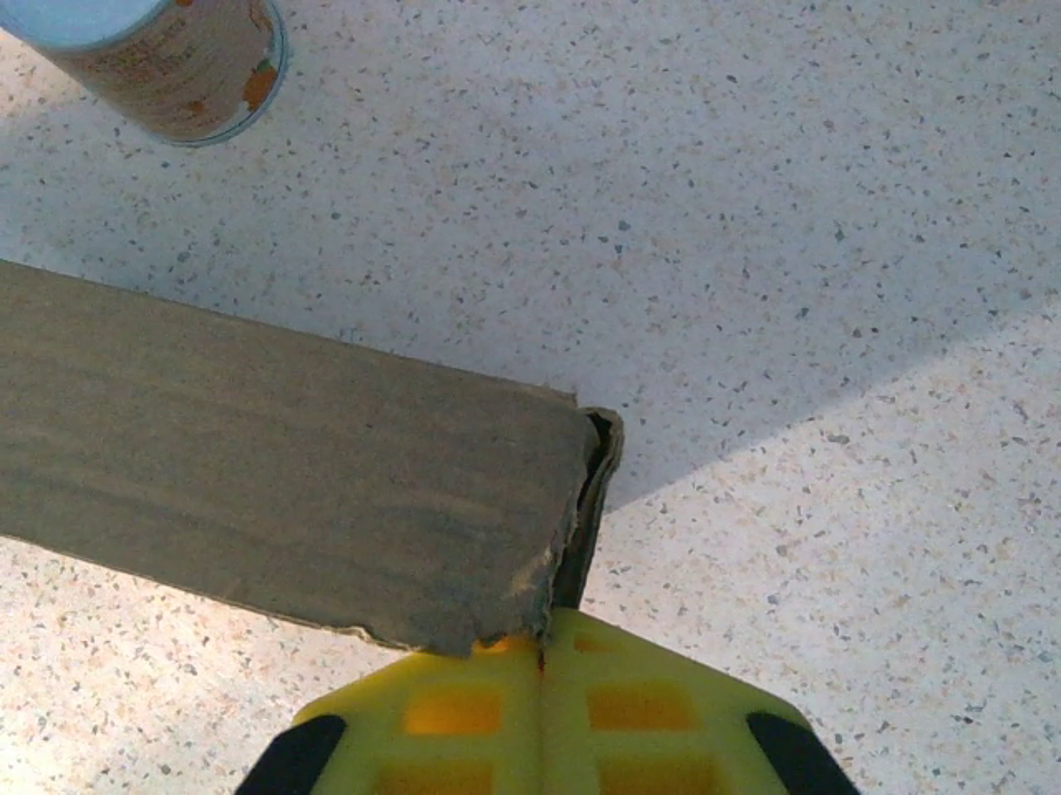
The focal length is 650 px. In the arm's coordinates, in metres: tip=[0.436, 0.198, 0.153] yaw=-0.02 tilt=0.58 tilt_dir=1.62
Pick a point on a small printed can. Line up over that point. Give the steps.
Small printed can: pixel (189, 70)
Spot straight below the gripper: (559, 547)
Gap right in the picture: about -0.121 m
Gap up in the picture: about 0.164 m
Picture right, in the arm's axes = (cos(yaw), sin(yaw)) = (cos(-0.02), sin(-0.02)) = (1.000, -0.020)
Picture up, in the arm's axes = (-sin(yaw), cos(yaw)) = (0.020, 1.000)
Move = gap right * picture right + gap up * picture up = -0.121 * (1.000, -0.020) + 0.164 * (0.020, 1.000) = (-0.118, 0.166) m
Goal = tip + move = (0.436, 0.198) + (-0.118, 0.166) = (0.318, 0.364) m
Distance to move = sqrt((-0.118)^2 + 0.166^2) = 0.204 m
Lined up before the move (within 0.02 m)? 0.204 >= 0.02, so no
